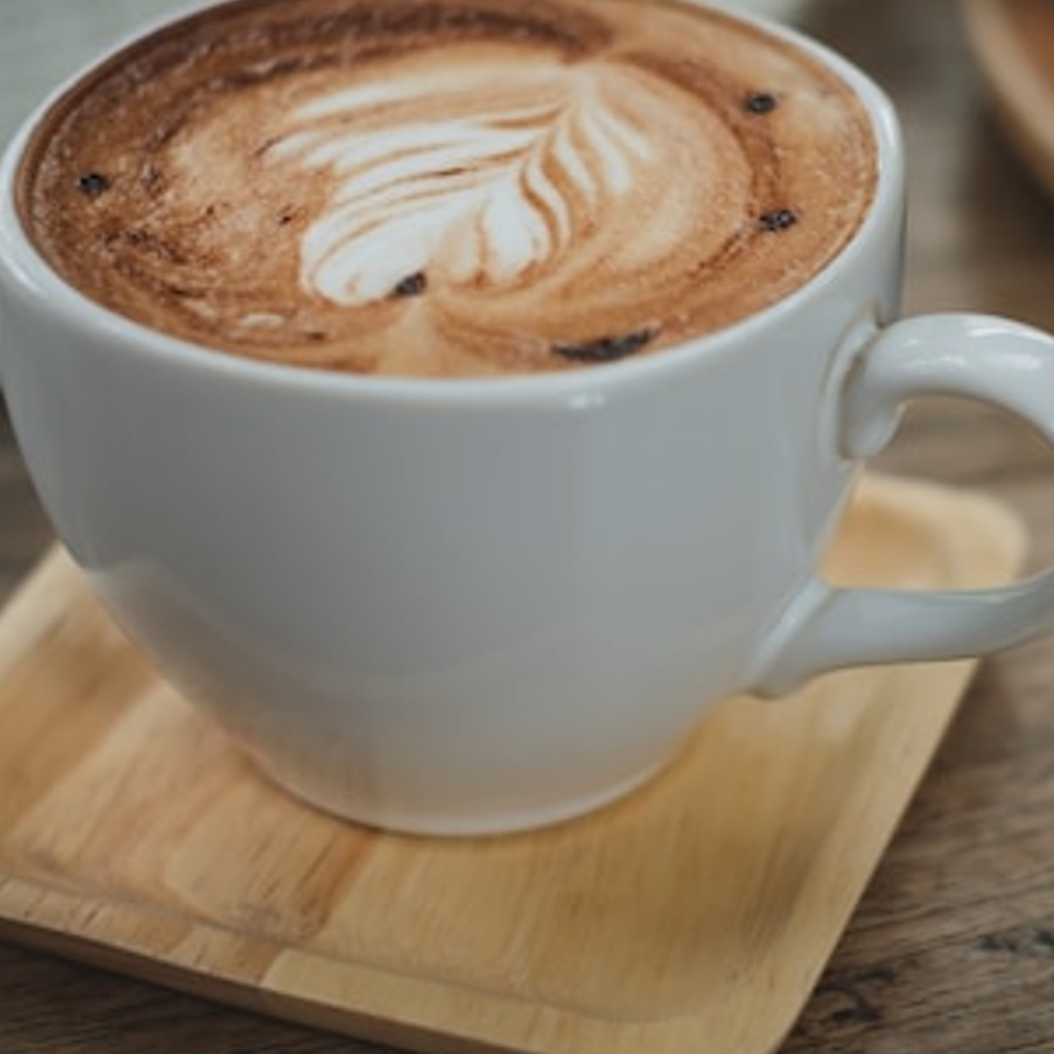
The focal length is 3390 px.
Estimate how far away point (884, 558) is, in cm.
41.9
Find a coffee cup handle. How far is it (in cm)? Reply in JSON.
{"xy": [1045, 411], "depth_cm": 34.3}
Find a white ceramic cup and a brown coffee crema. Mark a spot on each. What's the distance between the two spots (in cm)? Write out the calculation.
White ceramic cup: at (530, 519), depth ≈ 32.9 cm
Brown coffee crema: at (449, 176), depth ≈ 35.8 cm
Difference in the image plane ≈ 3.7 cm
Depth difference = 35.8 - 32.9 = 2.9 cm
Total distance = √(difference in the image plane² + depth difference²) = √(3.7² + 2.9²) = 4.7 cm
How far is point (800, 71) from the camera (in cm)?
37.9
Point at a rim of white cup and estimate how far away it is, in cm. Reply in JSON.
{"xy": [569, 379], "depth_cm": 32.3}
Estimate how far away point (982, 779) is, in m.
0.388
